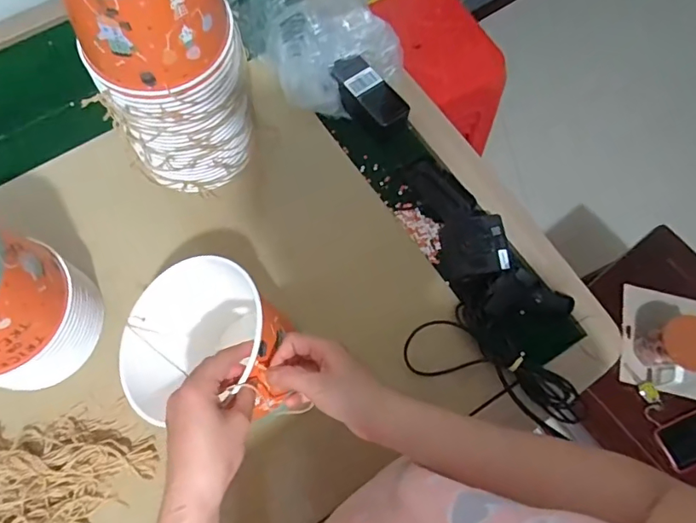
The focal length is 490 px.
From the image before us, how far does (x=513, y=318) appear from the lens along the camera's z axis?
62.4 cm

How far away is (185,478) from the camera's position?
34.1 cm

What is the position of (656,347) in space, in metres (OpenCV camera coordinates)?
(0.544, 0.154, 0.927)

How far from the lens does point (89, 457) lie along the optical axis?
52.5cm

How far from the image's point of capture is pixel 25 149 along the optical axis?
77.5 cm

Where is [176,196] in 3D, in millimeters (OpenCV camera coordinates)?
(-242, -91, 674)

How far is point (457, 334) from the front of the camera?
0.61 meters

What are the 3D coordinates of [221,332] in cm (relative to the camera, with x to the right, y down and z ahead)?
(-16.1, 8.9, 60.8)

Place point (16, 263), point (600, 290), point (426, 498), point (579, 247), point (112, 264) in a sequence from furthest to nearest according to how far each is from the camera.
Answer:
point (579, 247), point (600, 290), point (112, 264), point (16, 263), point (426, 498)

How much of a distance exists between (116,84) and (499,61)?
32.05 inches

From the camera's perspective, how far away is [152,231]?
65.6 centimetres

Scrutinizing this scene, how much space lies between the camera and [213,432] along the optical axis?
0.36 metres

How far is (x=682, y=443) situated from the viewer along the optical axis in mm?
1167

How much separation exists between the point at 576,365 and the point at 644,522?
305mm

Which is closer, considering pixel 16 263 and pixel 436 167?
pixel 16 263

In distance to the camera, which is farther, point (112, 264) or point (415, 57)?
point (415, 57)

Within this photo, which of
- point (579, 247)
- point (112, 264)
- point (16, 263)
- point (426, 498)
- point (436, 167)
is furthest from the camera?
point (579, 247)

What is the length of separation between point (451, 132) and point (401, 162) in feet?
0.27

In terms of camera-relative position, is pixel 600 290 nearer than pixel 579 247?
Yes

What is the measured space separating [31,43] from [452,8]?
2.652 feet

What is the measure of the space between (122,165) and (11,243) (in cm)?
26.1

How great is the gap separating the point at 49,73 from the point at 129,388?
2.037 ft

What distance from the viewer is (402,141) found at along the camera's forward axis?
72.4 cm
